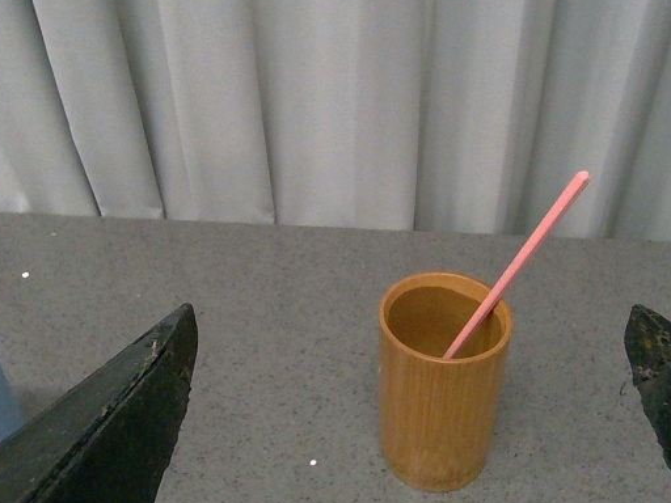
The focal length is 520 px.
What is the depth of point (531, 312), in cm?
51.2
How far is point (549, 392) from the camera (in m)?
0.430
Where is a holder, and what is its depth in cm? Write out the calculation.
Location: (444, 394)
Opposite edges: (380, 381), (502, 381)
Size in pixels = 502 - 380 = 122 px
Actual size ≈ 7.5 cm
Depth = focal length * actual size / size in pixels = 520 * 7.5 / 122 = 32.0 cm
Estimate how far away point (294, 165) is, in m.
0.630
